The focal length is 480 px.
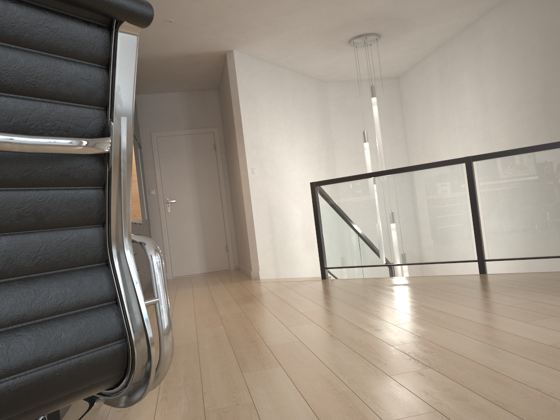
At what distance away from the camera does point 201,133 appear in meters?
7.16

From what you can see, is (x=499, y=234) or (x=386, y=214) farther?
(x=386, y=214)

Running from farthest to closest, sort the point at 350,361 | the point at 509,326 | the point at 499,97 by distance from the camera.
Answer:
1. the point at 499,97
2. the point at 509,326
3. the point at 350,361

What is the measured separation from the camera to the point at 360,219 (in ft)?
15.5

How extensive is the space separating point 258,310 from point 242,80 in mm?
3134

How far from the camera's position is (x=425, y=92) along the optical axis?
23.0 feet

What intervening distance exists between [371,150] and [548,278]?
4.40 metres

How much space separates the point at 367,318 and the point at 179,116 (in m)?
5.05

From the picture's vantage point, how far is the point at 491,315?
8.73 ft

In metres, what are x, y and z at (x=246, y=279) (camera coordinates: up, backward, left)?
(-0.83, -5.81, 0.40)

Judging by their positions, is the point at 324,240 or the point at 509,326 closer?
the point at 509,326

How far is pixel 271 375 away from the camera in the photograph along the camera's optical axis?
2.08 metres

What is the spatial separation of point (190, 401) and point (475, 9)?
5.18m

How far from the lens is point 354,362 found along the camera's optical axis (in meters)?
2.12

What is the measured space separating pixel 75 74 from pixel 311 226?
6.14 metres

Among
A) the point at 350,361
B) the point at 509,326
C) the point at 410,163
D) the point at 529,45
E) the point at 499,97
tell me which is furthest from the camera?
the point at 410,163

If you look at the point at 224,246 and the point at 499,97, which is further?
the point at 224,246

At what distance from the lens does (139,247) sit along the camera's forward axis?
5.11 meters

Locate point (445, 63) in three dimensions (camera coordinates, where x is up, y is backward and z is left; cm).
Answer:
(195, -643, -219)

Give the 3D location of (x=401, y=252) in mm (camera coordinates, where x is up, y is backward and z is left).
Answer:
(-398, -4496, -1128)

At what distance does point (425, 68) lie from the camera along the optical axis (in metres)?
6.93

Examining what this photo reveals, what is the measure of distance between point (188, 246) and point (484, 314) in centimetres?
502

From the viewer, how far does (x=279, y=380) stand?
6.58 feet
